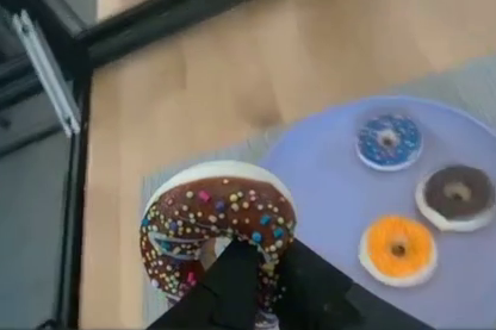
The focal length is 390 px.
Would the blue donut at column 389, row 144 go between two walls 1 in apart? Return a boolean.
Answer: False
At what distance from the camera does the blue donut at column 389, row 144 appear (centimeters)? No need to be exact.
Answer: 31 cm
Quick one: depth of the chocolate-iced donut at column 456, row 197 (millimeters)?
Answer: 274 mm
